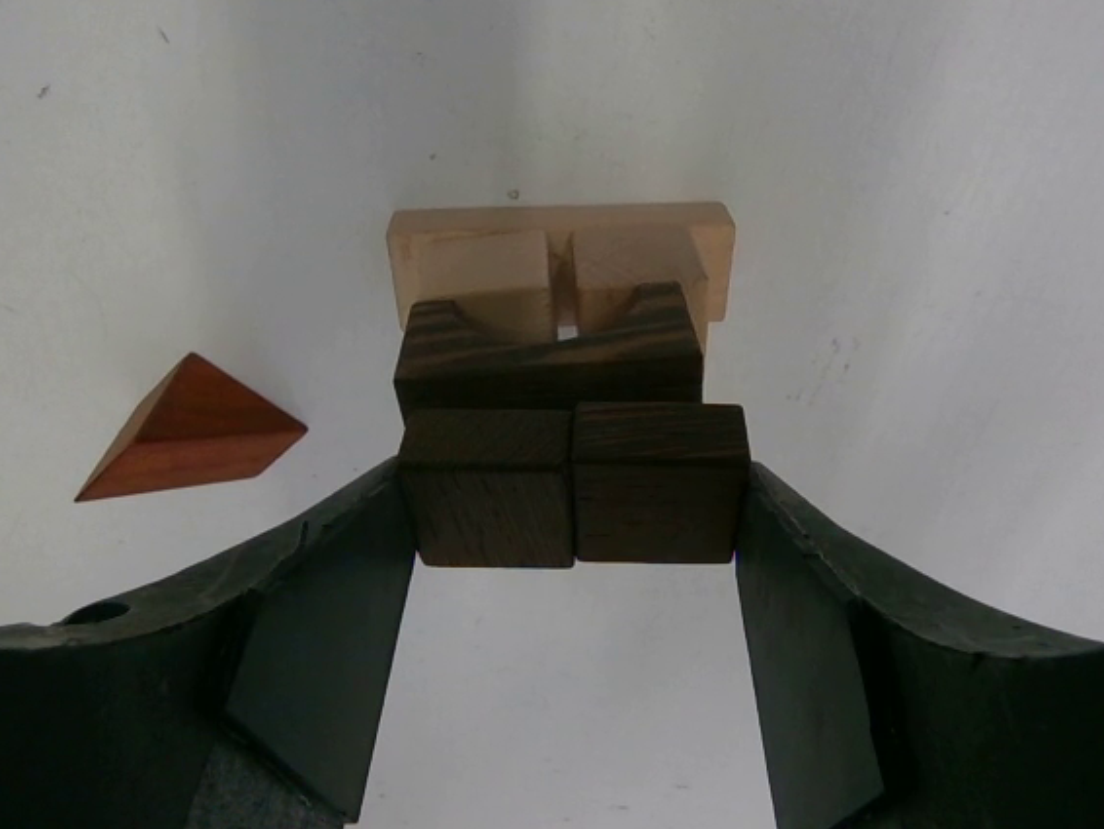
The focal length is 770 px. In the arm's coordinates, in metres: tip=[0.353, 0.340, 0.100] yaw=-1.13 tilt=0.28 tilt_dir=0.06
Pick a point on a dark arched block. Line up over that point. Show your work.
Dark arched block: at (547, 354)
Spot straight below the gripper: (575, 470)
Gap right in the image ≈ -0.004 m
Gap up in the image ≈ 0.019 m
Image right, in the arm's axes = (cos(yaw), sin(yaw)) = (cos(-1.13), sin(-1.13)) = (0.427, -0.904)
Image up, in the arm's axes = (-sin(yaw), cos(yaw)) = (0.904, 0.427)
Move = gap right × image right + gap up × image up = -0.004 × (0.427, -0.904) + 0.019 × (0.904, 0.427) = (0.015, 0.012) m
Target = tip + move = (0.353, 0.340) + (0.015, 0.012) = (0.368, 0.352) m
Length of the move = √(0.015² + 0.012²) = 0.019 m
Lined up to begin with (within 0.02 m)? 0.019 < 0.02, so yes
